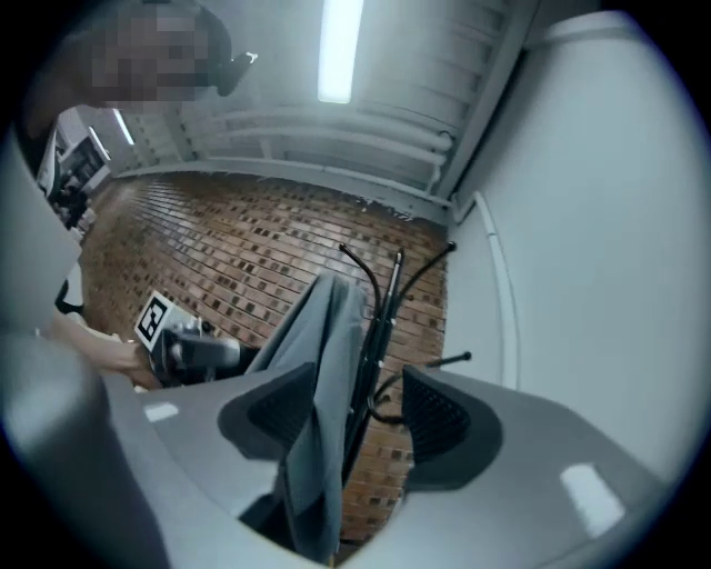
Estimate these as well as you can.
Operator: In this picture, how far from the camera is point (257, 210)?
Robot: The camera is 994 mm from point (257, 210).
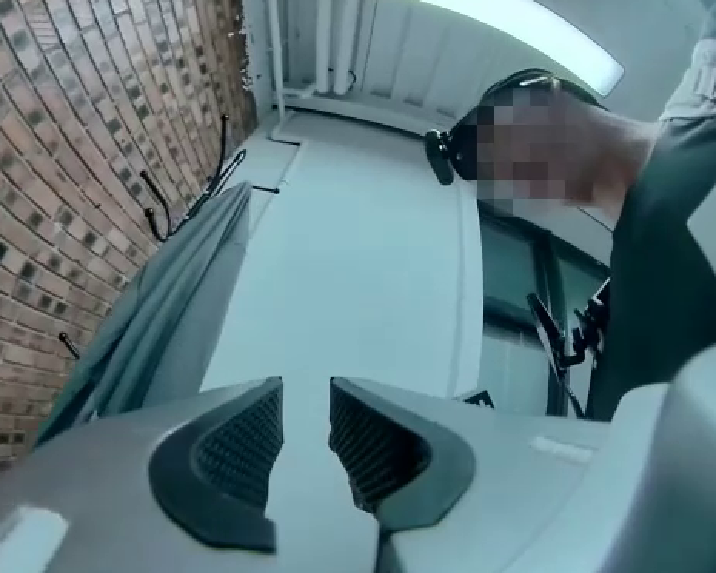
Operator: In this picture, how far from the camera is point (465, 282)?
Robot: The camera is 1018 mm from point (465, 282).
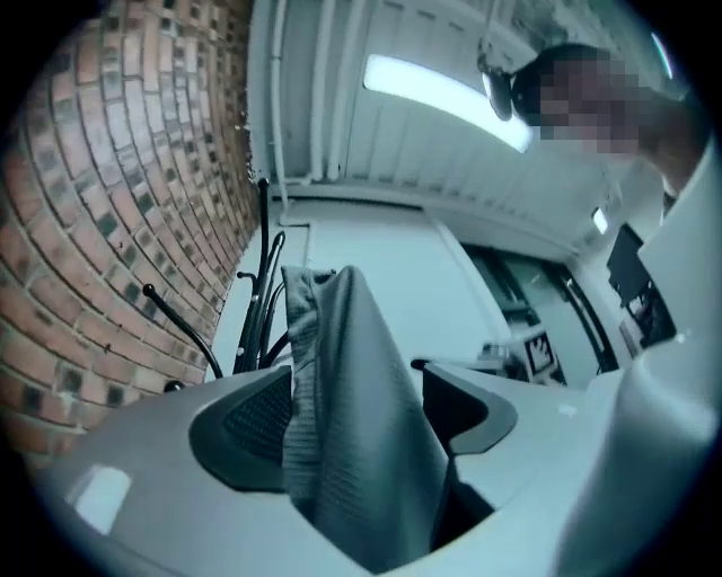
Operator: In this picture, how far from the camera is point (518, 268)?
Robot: The camera is 1701 mm from point (518, 268).
